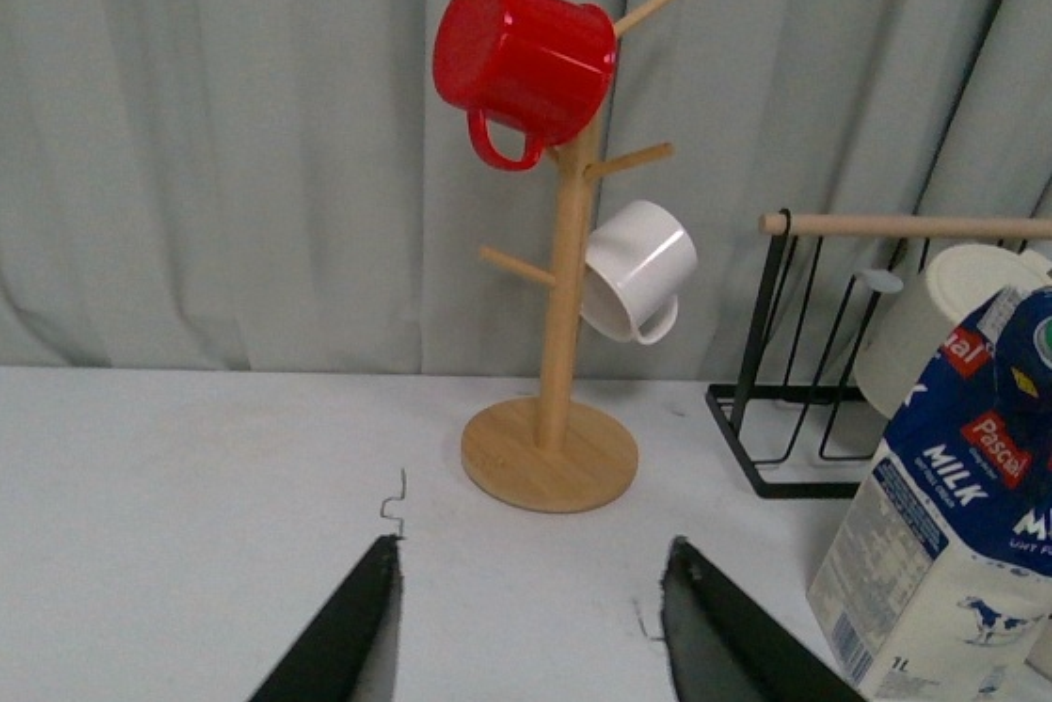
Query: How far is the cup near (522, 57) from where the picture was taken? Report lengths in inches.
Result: 13.8 inches
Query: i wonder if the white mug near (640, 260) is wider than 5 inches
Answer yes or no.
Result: No
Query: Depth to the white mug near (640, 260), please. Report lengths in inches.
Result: 18.3 inches
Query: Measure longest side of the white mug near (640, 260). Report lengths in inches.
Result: 3.5 inches
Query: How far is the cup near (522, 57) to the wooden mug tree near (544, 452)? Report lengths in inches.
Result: 10.6 inches
